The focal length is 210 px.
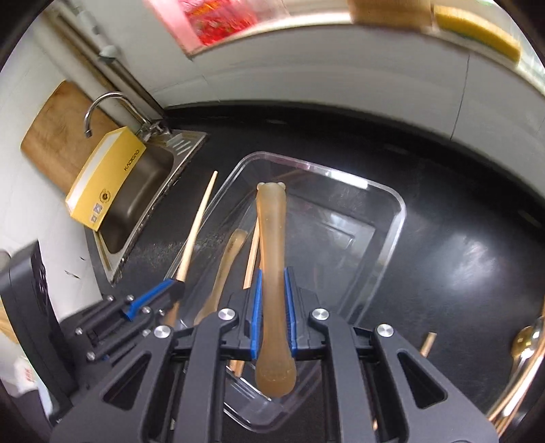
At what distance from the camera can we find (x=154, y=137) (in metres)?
0.49

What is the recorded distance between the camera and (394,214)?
0.17 metres

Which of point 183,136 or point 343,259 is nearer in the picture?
point 343,259

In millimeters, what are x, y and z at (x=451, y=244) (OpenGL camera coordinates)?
(202, -24, -173)

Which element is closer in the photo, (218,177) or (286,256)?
(286,256)

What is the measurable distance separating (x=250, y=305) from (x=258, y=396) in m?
0.18

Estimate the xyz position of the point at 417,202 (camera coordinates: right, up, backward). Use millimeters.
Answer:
(174, 26, -208)

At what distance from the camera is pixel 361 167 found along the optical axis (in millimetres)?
255

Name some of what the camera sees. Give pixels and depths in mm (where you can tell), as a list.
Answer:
- wooden board (54, 136)
- clear plastic tray (399, 204)
- translucent amber spoon (271, 232): 132 mm

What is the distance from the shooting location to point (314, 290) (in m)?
0.21

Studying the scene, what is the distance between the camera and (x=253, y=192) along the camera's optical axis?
285 mm

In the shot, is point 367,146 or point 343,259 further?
point 367,146

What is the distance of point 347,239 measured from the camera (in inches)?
8.74

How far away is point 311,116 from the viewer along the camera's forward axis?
0.30 m

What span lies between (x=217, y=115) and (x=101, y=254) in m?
0.46

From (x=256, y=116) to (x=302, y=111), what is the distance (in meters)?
0.11

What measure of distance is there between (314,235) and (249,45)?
0.952ft

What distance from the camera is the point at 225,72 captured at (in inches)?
12.05
